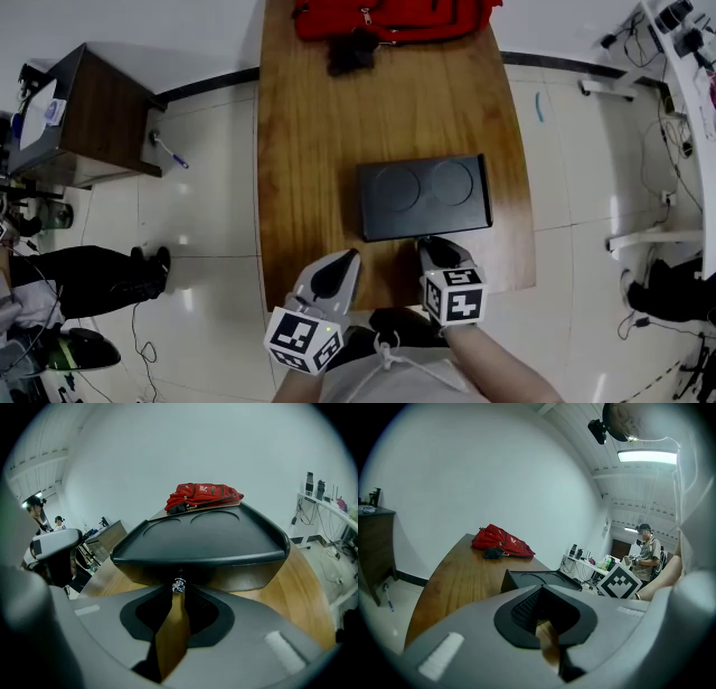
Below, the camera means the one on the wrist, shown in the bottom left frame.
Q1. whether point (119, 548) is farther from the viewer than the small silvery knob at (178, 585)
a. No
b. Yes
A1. b. Yes

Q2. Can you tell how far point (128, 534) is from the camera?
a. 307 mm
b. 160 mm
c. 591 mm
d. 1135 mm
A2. b. 160 mm

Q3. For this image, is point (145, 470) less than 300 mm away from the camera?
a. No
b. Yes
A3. a. No

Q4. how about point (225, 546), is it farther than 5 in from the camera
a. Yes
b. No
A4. b. No

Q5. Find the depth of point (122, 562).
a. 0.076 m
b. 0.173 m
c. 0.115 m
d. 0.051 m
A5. c. 0.115 m

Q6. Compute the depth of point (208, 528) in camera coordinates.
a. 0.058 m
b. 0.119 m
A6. b. 0.119 m

